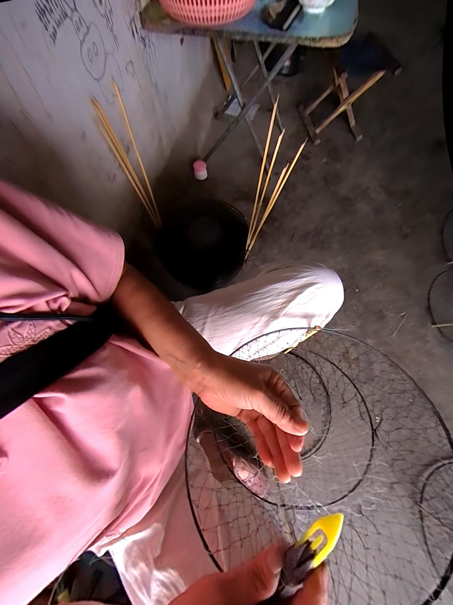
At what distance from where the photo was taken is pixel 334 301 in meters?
0.337

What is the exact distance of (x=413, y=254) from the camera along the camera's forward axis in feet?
2.849

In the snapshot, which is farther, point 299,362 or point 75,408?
point 299,362

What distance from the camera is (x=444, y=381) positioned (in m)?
0.708

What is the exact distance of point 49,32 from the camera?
38.6 centimetres

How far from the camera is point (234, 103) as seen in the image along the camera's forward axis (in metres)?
1.128

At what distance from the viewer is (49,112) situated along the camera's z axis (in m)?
0.414

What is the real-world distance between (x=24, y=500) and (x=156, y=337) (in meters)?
0.164

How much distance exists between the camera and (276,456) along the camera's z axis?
0.217 m

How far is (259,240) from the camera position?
2.855 feet

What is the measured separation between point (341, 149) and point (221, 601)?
153.6cm

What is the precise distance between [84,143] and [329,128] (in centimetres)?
122.2

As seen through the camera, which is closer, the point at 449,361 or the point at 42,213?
the point at 42,213

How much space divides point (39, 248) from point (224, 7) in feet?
2.569

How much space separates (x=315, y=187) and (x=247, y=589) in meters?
1.204

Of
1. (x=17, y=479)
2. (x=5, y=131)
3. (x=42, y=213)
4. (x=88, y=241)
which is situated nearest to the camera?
(x=17, y=479)

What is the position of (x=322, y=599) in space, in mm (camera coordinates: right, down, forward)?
(64, 195, 137)

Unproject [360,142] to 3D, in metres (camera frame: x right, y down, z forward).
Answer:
(0.722, -0.860, 1.120)

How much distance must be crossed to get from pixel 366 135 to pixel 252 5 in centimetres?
86.6

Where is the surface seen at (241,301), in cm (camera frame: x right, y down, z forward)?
(2.6, -0.1, 36.0)

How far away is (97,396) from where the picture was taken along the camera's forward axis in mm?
182

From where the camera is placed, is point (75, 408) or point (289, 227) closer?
point (75, 408)

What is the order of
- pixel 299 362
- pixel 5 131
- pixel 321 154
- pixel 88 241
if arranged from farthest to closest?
1. pixel 321 154
2. pixel 299 362
3. pixel 5 131
4. pixel 88 241
